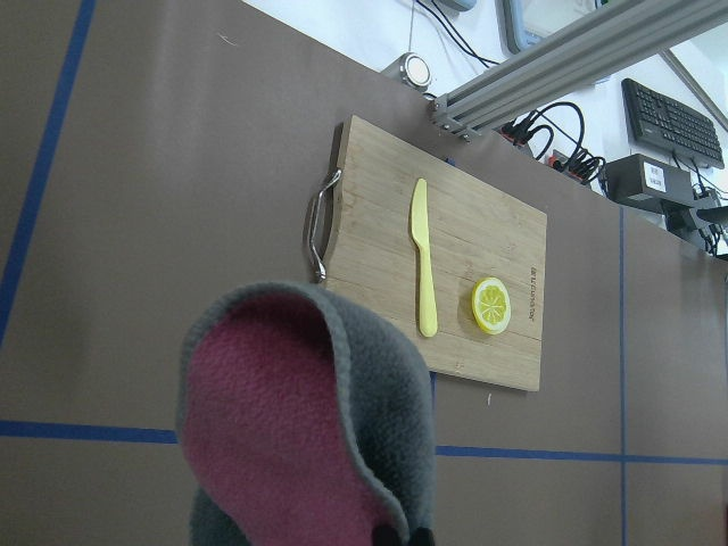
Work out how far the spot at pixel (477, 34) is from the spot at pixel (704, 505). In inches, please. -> I get 35.2 inches.
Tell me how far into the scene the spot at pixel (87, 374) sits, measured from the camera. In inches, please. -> About 15.0 inches.
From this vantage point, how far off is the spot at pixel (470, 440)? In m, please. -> The spot at pixel (470, 440) sits about 0.598 metres away.
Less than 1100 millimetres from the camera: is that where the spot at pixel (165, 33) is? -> yes
